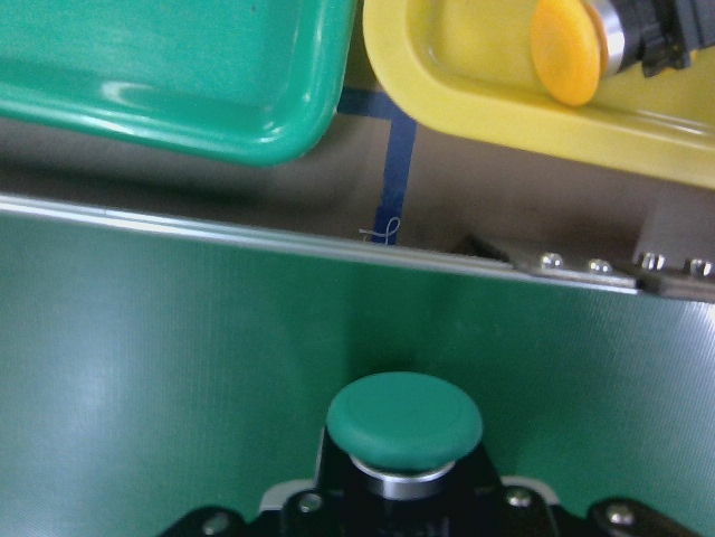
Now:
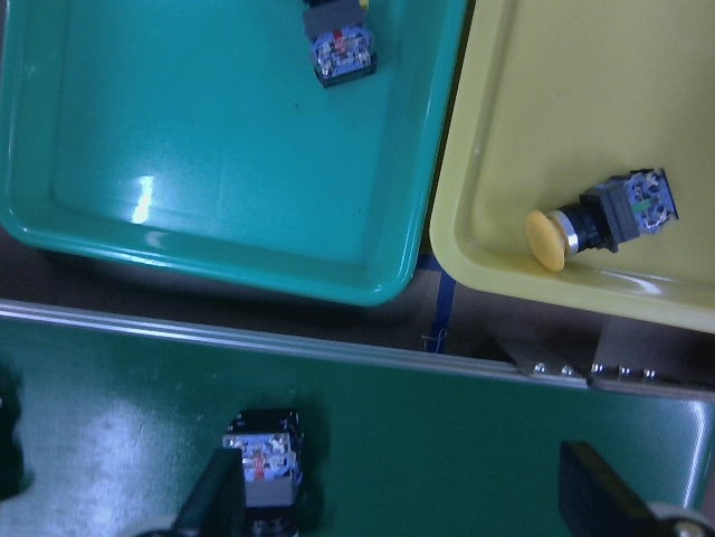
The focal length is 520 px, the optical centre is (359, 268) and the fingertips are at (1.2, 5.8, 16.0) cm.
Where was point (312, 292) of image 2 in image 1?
[164, 138]
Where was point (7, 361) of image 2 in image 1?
out of view
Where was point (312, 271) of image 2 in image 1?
[170, 107]
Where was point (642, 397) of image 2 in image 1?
out of view
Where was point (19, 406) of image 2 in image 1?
out of view
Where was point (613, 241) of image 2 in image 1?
[684, 44]
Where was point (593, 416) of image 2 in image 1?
[646, 344]
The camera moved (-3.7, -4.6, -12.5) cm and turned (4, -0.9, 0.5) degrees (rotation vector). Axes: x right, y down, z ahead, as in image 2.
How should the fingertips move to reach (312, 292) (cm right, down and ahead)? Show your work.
In image 1: (164, 138)
Lens distortion: small
With the camera's turn undone = (164, 138) rotated by (-4, 0.9, -0.5) degrees = (175, 178)
Shift in x = 175 - 312 = -137 px
Pixels from centre = 175 - 359 = -184 px
Depth = (focal length × move right - pixels from centre × move ahead) / shift = (520 × (-3.7) - (-184) × (-12.5)) / (-137) = (-1924 - 2300) / (-137) = -4224 / (-137) = 30.8 cm
Right of the camera = (x - centre x) × depth / focal length = (312 - 359) × 30.8 / 520 = -2.8 cm
Down from the camera = (y - centre y) × depth / focal length = (292 - 268) × 30.8 / 520 = 1.4 cm
From the fingertips = (right, down, depth) - fingertips = (-2.8, 1.4, 30.8) - (1.2, 5.8, 16.0) = (-4.0, -4.4, 14.8) cm
Between the fingers? no
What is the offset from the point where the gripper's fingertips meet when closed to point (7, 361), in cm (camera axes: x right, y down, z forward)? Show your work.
In image 1: out of view, so can't triangulate
Depth ≈ 26.8 cm
Right of the camera ≈ -18.3 cm
Down from the camera ≈ 4.8 cm
From the fingertips = (right, down, depth) - fingertips = (-18.3, 4.8, 26.8) - (1.2, 5.8, 16.0) = (-19.5, -1.0, 10.8) cm
Between the fingers? no
